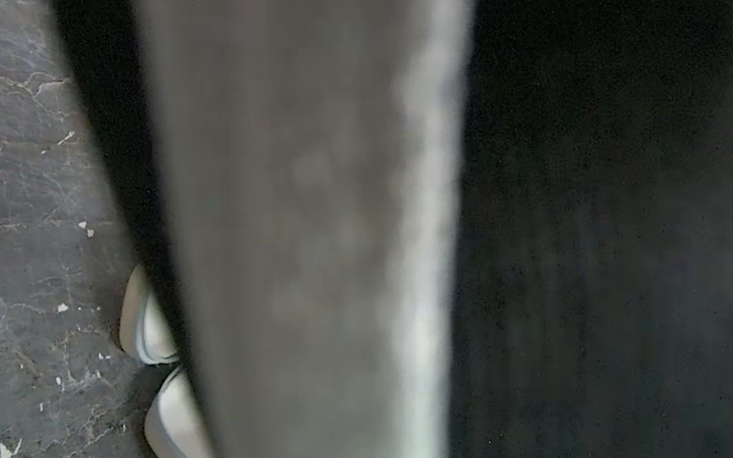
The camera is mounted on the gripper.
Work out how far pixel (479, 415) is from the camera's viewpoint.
6.7 centimetres.
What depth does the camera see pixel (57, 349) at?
36.5 centimetres.
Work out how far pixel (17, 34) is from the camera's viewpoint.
39.1 centimetres.
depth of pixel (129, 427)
39.7 centimetres.
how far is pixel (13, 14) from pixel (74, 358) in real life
21.3 centimetres.
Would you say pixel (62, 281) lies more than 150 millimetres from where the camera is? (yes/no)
Yes.
